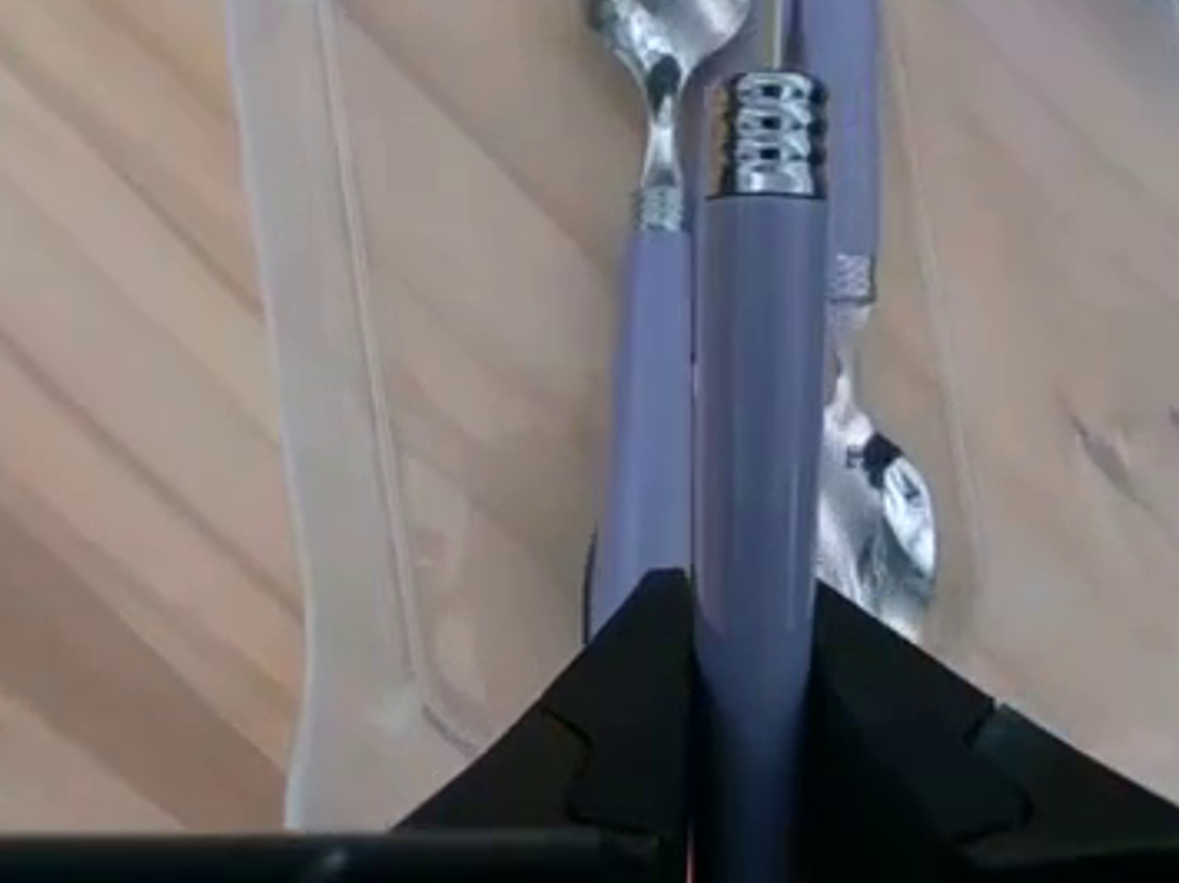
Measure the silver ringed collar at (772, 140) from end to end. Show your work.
Actual size ≈ 1.1 cm
Endpoints: (772, 71), (772, 194)
Size in pixels = 194 − 71 = 123 px
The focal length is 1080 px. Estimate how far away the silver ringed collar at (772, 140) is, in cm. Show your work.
Distance = focal length × actual size ÷ size in pixels = 1080 × 1.1 ÷ 123 = 9.7 cm
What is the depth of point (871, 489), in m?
0.224
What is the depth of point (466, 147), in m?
0.228
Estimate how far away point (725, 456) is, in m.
0.090
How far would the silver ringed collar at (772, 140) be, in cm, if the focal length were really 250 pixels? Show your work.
Distance = focal length × actual size ÷ size in pixels = 250 × 1.1 ÷ 123 = 2.2 cm
